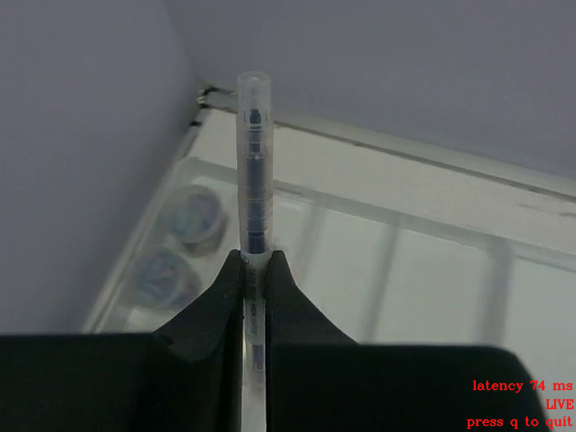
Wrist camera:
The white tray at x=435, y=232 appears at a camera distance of 425 mm.
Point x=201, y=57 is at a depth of 492 mm.
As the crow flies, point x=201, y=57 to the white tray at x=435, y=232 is 328 mm.
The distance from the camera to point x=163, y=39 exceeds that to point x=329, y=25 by 76 mm.
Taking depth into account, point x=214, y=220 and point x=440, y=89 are 253 mm apart.
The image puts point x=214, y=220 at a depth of 415 mm.
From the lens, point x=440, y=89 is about 405 mm away.
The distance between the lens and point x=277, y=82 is 480 mm.
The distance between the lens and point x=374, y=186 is 465 mm.
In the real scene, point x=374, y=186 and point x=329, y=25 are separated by 174 mm, point to point.
